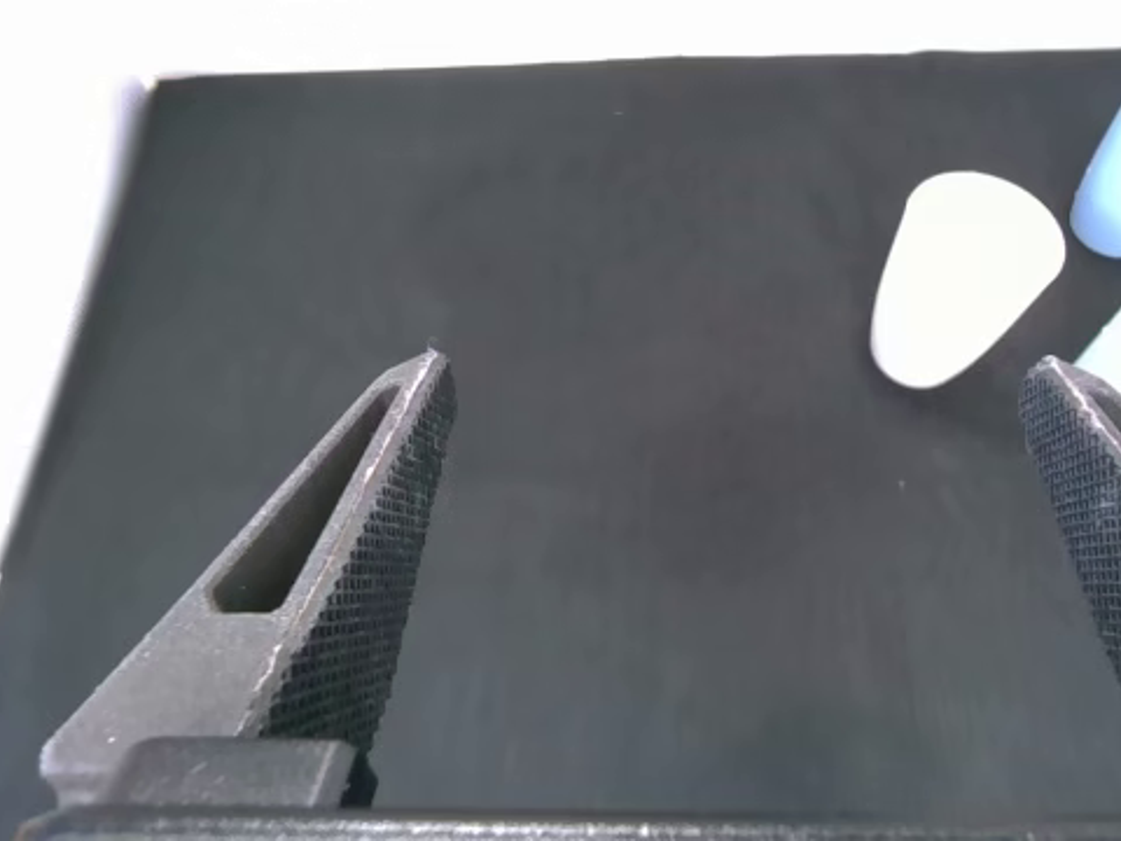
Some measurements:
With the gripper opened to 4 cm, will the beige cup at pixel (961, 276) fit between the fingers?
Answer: No
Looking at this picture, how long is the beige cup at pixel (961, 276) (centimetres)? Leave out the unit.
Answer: 11.2
